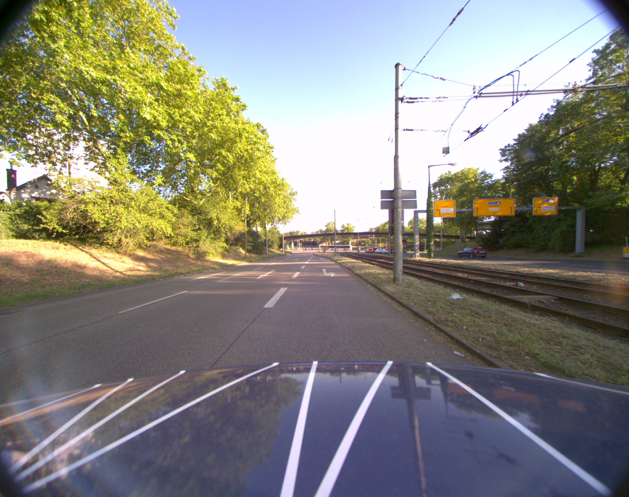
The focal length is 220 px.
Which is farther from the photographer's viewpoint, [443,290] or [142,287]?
[142,287]

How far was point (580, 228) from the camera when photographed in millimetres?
25264

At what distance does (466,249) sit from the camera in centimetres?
4463

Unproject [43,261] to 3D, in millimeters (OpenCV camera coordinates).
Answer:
(-13842, 555, 11236)

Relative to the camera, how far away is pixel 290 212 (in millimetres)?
64453

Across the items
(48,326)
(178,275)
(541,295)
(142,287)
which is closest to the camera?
(48,326)

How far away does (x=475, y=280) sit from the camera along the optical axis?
10560 millimetres

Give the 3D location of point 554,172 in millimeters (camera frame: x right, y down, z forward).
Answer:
(30420, -9999, 28193)

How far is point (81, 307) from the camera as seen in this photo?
722 cm

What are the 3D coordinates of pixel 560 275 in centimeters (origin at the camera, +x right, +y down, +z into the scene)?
(1152, 116, 1040)

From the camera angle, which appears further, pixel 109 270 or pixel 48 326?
pixel 109 270

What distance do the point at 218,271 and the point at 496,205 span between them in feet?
101

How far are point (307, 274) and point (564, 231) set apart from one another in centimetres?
3461

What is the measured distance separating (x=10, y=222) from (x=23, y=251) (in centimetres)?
655

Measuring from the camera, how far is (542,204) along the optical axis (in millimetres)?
25247

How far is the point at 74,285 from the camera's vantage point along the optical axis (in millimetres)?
10044

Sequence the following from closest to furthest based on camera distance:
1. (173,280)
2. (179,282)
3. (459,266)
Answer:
(179,282) < (173,280) < (459,266)

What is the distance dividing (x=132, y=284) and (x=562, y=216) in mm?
45600

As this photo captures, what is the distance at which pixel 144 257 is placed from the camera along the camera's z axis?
55.8 ft

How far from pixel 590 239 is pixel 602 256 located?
387 centimetres

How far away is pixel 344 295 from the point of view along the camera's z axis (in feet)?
25.4

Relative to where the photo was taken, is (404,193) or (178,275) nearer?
(404,193)

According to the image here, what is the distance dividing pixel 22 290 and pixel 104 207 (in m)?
7.24
